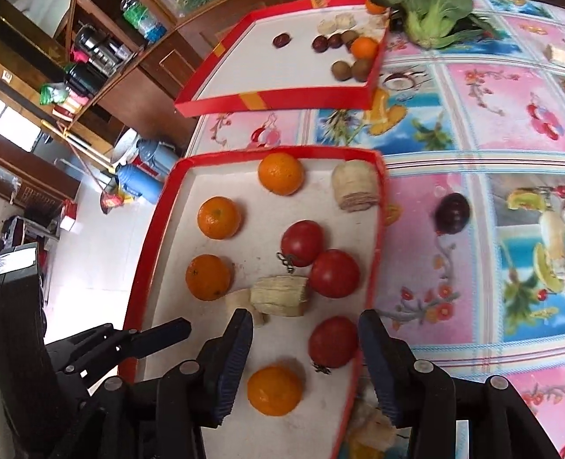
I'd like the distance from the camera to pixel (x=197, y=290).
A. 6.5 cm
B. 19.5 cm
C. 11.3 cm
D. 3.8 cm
B
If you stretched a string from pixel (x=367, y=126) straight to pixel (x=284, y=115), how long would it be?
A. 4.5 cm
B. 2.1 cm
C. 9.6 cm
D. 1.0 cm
C
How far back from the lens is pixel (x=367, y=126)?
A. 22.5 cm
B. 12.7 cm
A
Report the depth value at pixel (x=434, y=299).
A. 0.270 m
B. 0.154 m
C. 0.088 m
B
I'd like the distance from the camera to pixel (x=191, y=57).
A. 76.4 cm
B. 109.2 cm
B
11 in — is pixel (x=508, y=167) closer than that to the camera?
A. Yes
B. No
A
